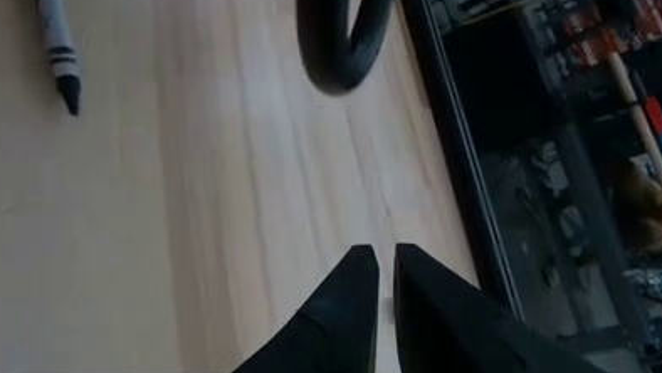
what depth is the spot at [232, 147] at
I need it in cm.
about 25.1 cm

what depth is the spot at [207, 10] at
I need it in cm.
about 27.1 cm

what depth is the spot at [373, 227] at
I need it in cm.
about 32.6 cm

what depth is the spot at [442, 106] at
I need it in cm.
about 45.7 cm

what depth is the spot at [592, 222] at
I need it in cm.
about 237.4 cm

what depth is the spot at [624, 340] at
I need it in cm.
about 237.9 cm

